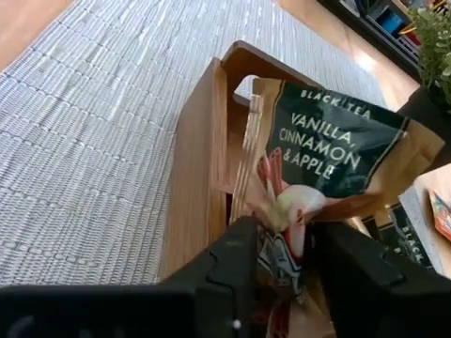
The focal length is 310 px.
wrist cam up-down from the gripper's centerline to the tea sachet seen at <331, 149>:
up: 3 centimeters
the wooden tray seen at <200, 178> offset left or right of the jaws:
left: 3 centimeters
the tea sachet seen at <331, 149> side-to-side offset from the fingertips:
right: 1 centimeter
